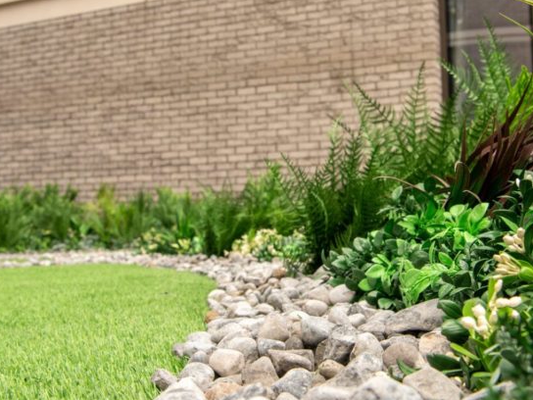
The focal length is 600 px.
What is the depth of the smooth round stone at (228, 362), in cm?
149.3
